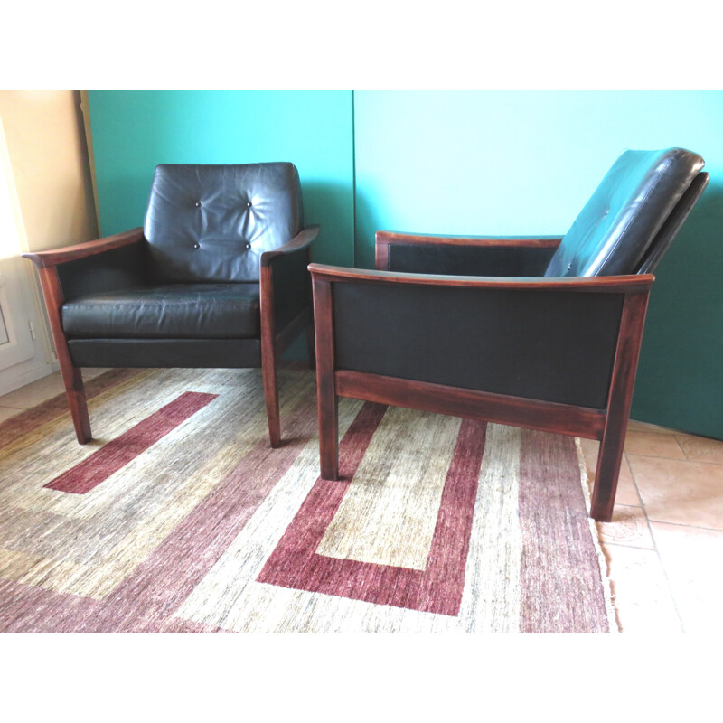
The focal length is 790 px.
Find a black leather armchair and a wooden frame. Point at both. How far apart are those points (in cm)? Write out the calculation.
Black leather armchair: pixel (510, 316), depth ~ 160.8 cm
Wooden frame: pixel (483, 399), depth ~ 169.1 cm
Offset across the image ~ 17.9 cm
Depth offset = 169.1 - 160.8 = 8.3 cm
Total distance = sqrt(offset across the image**2 + depth offset**2) = sqrt(17.9**2 + 8.3**2) = 19.7 cm
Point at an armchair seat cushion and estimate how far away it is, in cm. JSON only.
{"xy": [167, 312], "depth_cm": 192.8}
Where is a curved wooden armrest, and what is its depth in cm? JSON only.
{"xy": [484, 283], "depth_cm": 155.9}
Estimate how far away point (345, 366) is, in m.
1.797
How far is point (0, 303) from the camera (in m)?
2.385
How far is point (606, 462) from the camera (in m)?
1.649
